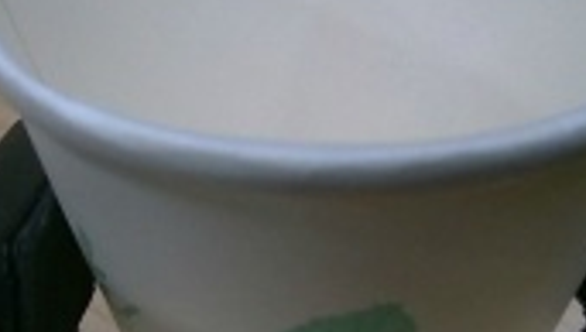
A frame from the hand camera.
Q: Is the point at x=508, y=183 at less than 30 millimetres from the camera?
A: Nope
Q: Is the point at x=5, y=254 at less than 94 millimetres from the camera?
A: Yep
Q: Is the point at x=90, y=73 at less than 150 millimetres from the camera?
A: Yep
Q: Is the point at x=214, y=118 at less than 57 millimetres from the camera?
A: Nope
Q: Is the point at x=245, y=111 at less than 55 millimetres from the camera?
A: Nope
